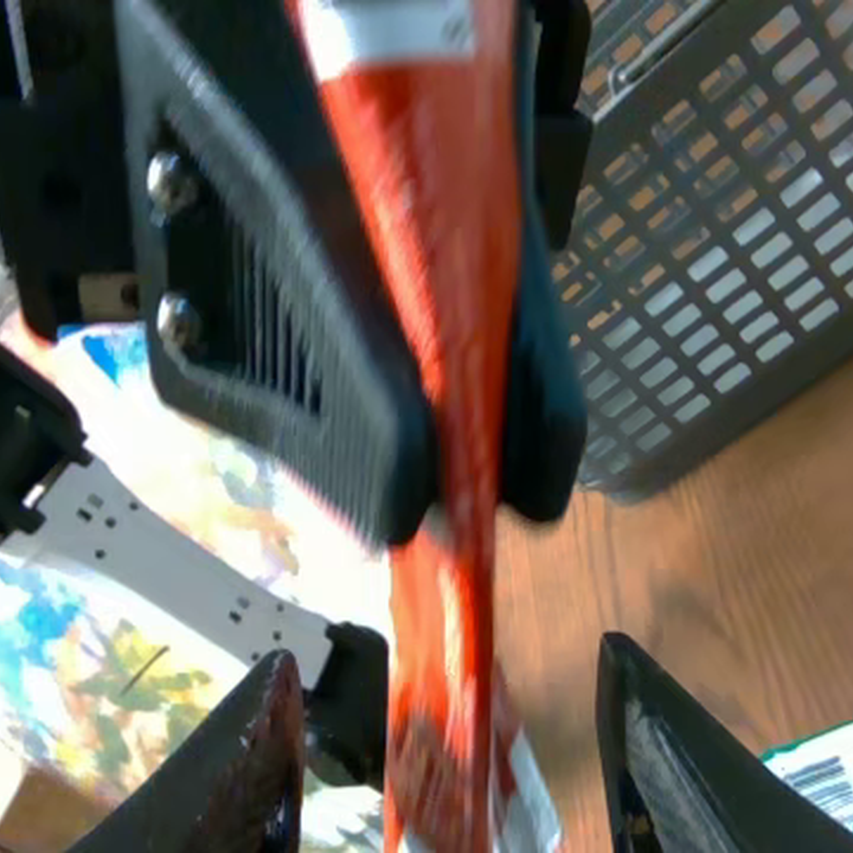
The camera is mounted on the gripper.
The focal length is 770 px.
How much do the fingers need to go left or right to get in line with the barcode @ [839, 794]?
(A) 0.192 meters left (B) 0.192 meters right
(B) 0.192 meters right
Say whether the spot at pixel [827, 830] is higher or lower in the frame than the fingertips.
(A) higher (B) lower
(B) lower
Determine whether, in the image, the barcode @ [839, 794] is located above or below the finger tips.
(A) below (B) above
(A) below
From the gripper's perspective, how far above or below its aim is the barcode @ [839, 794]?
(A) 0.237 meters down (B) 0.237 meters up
(A) 0.237 meters down
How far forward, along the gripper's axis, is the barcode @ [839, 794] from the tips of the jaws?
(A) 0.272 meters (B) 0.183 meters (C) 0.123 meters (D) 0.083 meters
(B) 0.183 meters
